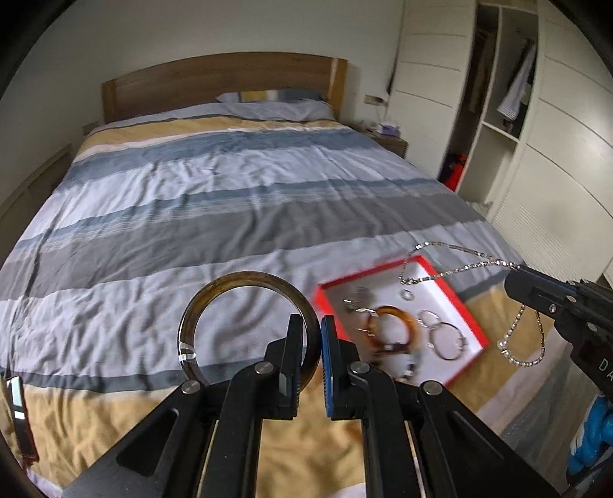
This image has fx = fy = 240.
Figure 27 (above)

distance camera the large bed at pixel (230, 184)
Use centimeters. 58.9 centimetres.
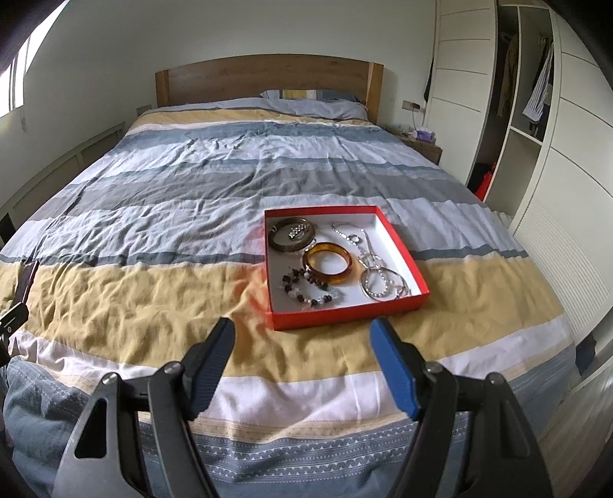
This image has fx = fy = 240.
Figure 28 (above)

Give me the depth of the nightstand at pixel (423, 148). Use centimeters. 153.1 centimetres.
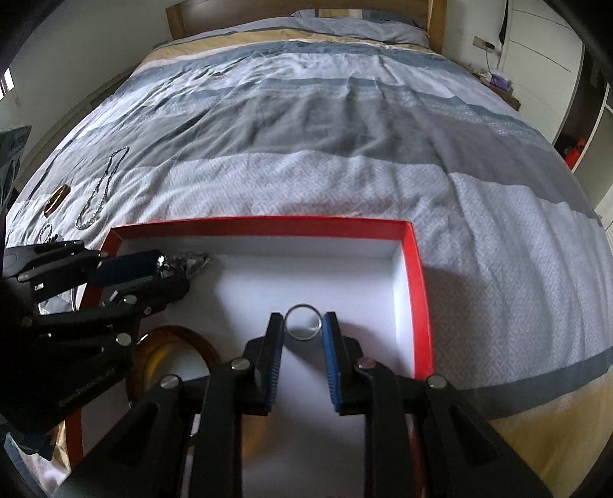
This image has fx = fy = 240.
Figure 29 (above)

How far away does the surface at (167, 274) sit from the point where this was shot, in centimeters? 13.1 centimetres.
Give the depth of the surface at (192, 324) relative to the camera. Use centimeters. 13.2 centimetres.
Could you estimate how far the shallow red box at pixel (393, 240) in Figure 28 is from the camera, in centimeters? 36.6 centimetres.
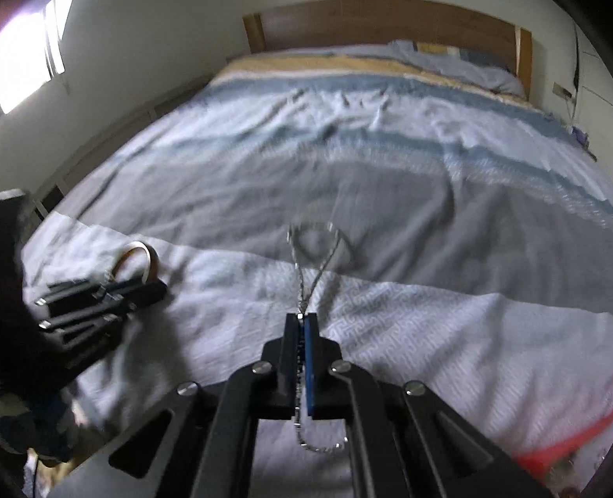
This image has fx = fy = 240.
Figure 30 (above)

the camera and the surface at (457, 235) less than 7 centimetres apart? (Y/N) N.
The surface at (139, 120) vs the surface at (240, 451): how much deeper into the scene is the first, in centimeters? 104.2 centimetres.
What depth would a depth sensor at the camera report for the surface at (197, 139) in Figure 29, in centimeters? 24.0 centimetres.
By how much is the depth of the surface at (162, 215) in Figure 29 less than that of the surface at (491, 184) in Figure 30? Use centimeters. 3.0 centimetres.
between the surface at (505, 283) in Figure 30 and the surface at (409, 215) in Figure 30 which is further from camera The surface at (409, 215) in Figure 30.
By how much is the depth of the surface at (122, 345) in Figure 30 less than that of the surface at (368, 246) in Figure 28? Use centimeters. 24.4 centimetres.
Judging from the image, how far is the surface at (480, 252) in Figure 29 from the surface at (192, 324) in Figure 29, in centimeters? 20.4 centimetres.
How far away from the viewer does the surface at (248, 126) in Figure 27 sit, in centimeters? 109.0 centimetres.
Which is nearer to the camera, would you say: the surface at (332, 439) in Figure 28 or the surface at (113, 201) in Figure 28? The surface at (332, 439) in Figure 28.
